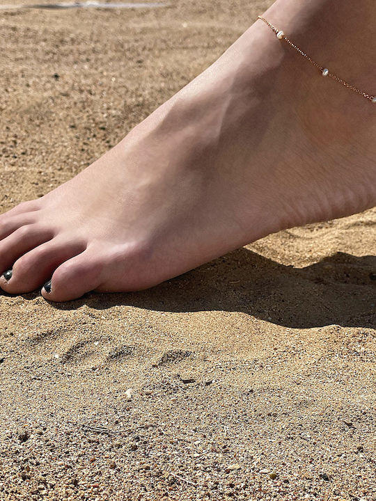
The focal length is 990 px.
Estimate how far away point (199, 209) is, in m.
0.59
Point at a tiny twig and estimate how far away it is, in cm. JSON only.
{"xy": [99, 429], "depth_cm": 47.6}
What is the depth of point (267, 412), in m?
0.49
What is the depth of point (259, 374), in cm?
51.2
